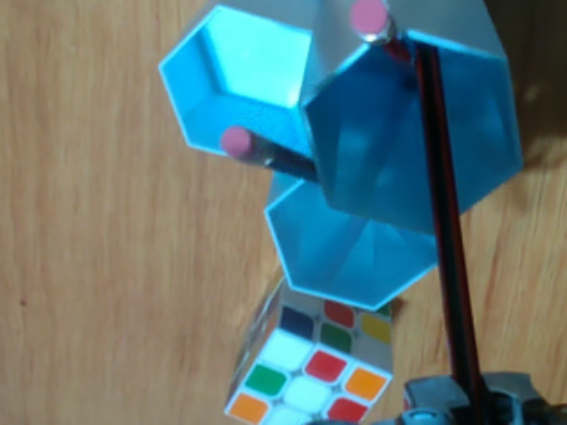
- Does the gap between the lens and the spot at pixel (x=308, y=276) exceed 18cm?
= Yes
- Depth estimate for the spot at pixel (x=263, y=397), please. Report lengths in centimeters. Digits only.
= 35.0
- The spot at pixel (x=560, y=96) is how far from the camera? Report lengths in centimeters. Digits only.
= 32.7
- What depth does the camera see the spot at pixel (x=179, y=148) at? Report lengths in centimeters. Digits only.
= 35.7
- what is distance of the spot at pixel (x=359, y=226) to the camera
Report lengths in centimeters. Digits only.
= 33.3
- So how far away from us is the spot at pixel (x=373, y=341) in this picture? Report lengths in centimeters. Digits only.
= 35.2
